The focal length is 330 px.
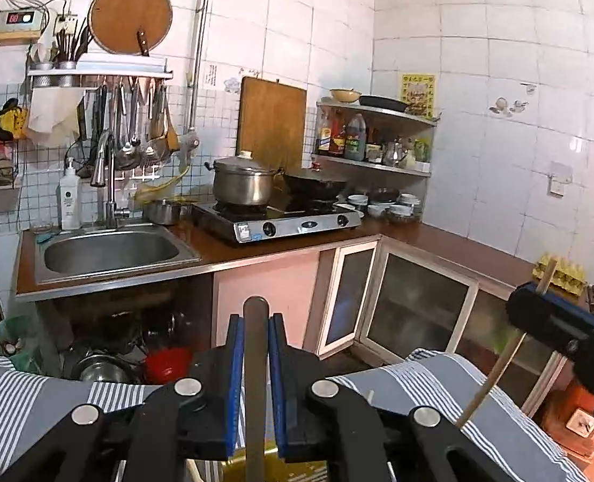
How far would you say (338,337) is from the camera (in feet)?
5.481

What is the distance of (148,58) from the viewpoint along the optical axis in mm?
1120

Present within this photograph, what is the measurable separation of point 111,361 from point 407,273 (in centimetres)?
138.0

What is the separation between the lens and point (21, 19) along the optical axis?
678mm

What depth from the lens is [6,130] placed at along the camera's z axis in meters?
0.698

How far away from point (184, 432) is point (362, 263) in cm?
157.0

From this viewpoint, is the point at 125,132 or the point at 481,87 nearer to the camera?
the point at 125,132

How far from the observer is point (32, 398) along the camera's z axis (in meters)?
0.340

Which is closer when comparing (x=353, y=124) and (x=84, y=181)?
(x=84, y=181)

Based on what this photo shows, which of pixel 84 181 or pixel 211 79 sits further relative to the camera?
pixel 211 79

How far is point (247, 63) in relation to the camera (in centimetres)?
146.5

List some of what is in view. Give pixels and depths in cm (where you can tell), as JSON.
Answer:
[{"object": "grey metal spoon", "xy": [254, 438]}, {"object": "gas stove", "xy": [277, 219], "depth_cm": 123.6}, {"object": "hanging utensil rack", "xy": [127, 128], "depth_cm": 110.1}, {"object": "sink", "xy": [111, 251], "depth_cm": 96.8}]

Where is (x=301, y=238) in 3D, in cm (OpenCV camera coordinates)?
(1.7, -1.1, 133.5)

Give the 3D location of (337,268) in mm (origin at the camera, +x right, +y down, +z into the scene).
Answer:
(178, 119, 1449)

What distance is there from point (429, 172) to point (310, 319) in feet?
3.793

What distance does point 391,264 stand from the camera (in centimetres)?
159.9

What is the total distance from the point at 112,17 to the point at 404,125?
168.1 cm

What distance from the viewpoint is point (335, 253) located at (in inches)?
55.39
